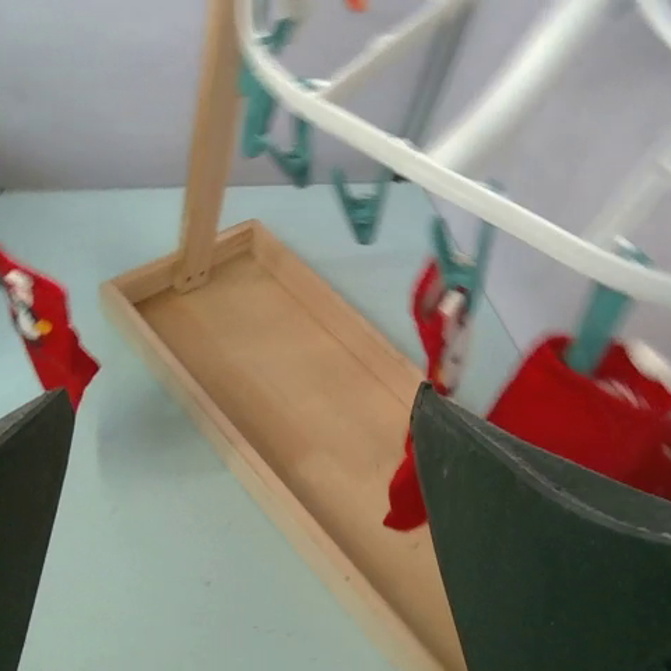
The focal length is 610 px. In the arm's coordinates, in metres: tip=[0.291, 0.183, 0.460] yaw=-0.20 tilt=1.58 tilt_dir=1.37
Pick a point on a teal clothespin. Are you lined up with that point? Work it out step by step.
Teal clothespin: pixel (610, 301)
Spot straight below the gripper: below the picture
Error right in the picture ≈ 0.171 m
Error up in the picture ≈ 0.097 m
Picture right, in the arm's axes = (cos(yaw), sin(yaw)) = (cos(-0.20), sin(-0.20)) = (0.980, -0.199)
Picture up, in the arm's axes = (-sin(yaw), cos(yaw)) = (0.199, 0.980)
Move = error right × picture right + error up × picture up = 0.171 × (0.980, -0.199) + 0.097 × (0.199, 0.980) = (0.187, 0.061) m
Target = tip + move = (0.291, 0.183) + (0.187, 0.061) = (0.478, 0.244) m
Distance to move = √(0.187² + 0.061²) = 0.197 m
Lined up (within 0.02 m)? 0.197 ≥ 0.02, so no
